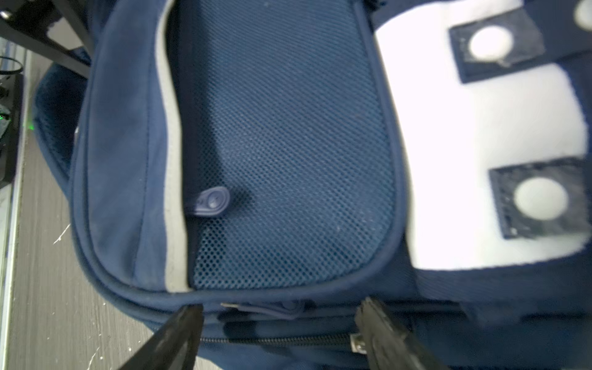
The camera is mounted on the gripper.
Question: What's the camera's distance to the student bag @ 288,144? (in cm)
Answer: Around 10 cm.

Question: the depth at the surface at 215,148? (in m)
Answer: About 0.10 m from the camera.

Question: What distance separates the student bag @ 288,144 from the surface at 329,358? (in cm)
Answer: It's about 10 cm.

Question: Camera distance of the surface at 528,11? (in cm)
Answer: Around 8 cm.

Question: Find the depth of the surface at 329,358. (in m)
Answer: It's roughly 0.11 m from the lens.

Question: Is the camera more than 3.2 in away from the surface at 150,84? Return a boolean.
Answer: true

